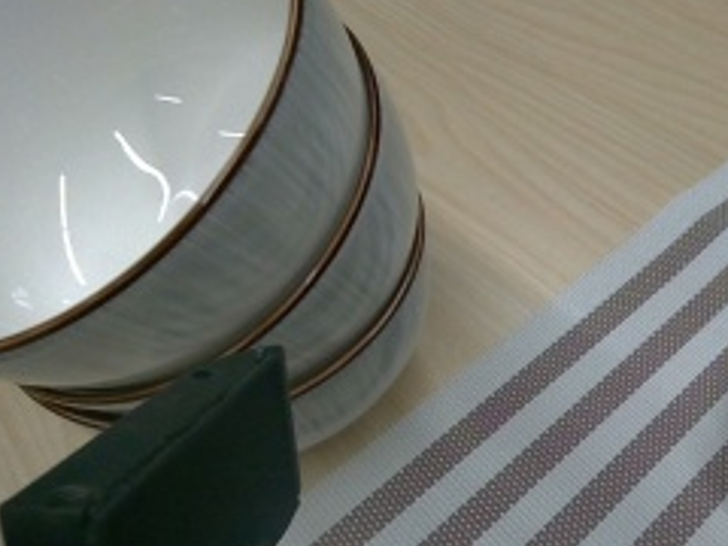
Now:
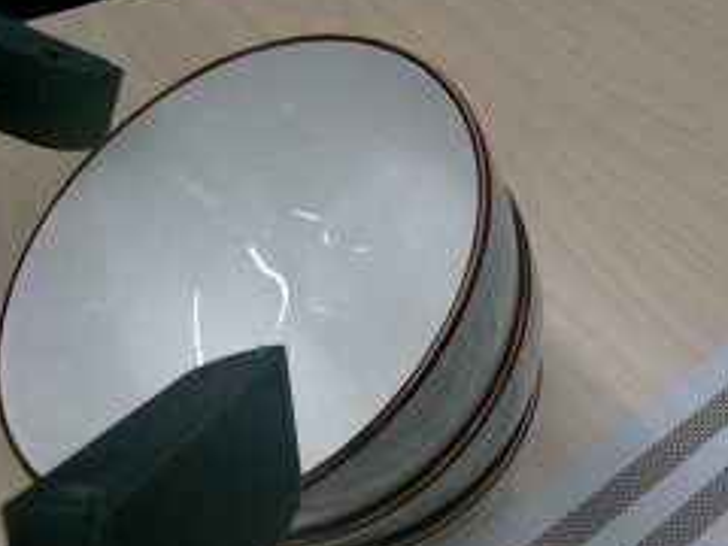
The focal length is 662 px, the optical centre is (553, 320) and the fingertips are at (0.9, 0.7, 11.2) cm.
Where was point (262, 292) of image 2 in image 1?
[139, 187]
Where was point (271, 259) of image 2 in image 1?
[139, 150]
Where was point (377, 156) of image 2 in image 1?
[238, 31]
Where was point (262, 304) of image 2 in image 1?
[141, 200]
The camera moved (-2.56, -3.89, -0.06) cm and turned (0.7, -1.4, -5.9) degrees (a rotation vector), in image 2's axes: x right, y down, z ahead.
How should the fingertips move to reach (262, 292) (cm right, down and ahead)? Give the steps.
Match in image 1: (139, 187)
Lens distortion: small
Corrected for the turn = (139, 187) rotated by (-0.7, 1.4, 5.9) degrees = (177, 157)
Disparity in y = 157 - 292 = -135 px
Pixels from centre = 157 - 320 = -163 px
Depth = (focal length × move down - pixels from centre × move ahead) / disparity = (662 × (-3.89) - (-163) × (-0.06)) / (-135) = (-2575.18 - 9.78) / (-135) = -2584.96 / (-135) = 19.1 cm
Right of the camera = (x - centre x) × depth / focal length = (262 - 553) × 19.1 / 662 = -8.4 cm
Down from the camera = (y - centre y) × depth / focal length = (292 - 320) × 19.1 / 662 = -0.8 cm
From the fingertips = (right, down, depth) - fingertips = (-8.4, -0.8, 19.1) - (0.9, 0.7, 11.2) = (-9.3, -1.5, 7.9) cm
If I closed now, would that point be between the fingertips? no
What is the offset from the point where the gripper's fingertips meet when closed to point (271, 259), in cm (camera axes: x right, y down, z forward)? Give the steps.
Match in image 1: (139, 150)
Lens distortion: small
Corrected for the turn = (139, 150) rotated by (-0.7, 1.4, 5.9) degrees = (181, 121)
Disparity in y = 121 - 259 = -138 px
Pixels from centre = 121 - 320 = -199 px
Depth = (focal length × move down - pixels from centre × move ahead) / disparity = (662 × (-3.89) - (-199) × (-0.06)) / (-138) = (-2575.18 - 11.94) / (-138) = -2587.12 / (-138) = 18.7 cm
Right of the camera = (x - centre x) × depth / focal length = (271 - 553) × 18.7 / 662 = -8.0 cm
Down from the camera = (y - centre y) × depth / focal length = (259 - 320) × 18.7 / 662 = -1.7 cm
From the fingertips = (right, down, depth) - fingertips = (-8.0, -1.7, 18.7) - (0.9, 0.7, 11.2) = (-8.9, -2.4, 7.5) cm
If I closed now, would that point be between the fingertips? no
